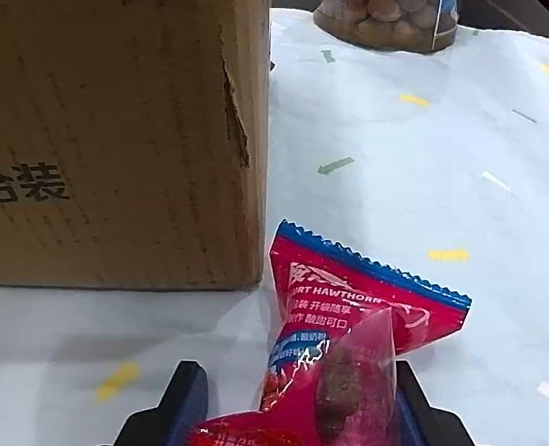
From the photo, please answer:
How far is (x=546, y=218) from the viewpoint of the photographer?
0.165m

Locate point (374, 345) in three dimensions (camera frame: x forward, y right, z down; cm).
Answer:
(9.6, 2.2, 2.7)

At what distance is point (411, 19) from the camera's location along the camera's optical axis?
0.242 meters

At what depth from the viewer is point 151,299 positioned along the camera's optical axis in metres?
0.144

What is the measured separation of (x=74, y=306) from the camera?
5.59 inches

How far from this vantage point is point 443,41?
0.838ft

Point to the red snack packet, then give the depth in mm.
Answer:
[338,369], 93 mm

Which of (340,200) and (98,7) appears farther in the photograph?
(340,200)

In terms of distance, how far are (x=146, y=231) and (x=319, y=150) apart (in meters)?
0.096

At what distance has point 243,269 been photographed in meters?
0.135

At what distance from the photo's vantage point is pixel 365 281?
11.2 cm

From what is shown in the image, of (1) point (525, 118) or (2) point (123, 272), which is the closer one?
(2) point (123, 272)

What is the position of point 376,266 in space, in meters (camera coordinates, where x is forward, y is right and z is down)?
(0.113, 0.026, 0.011)

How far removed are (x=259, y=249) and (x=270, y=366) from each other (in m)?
0.042

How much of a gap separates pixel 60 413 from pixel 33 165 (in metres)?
0.074

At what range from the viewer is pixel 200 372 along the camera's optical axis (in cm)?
11.0

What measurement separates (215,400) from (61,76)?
3.67 inches

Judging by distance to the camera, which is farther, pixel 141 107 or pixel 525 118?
pixel 525 118
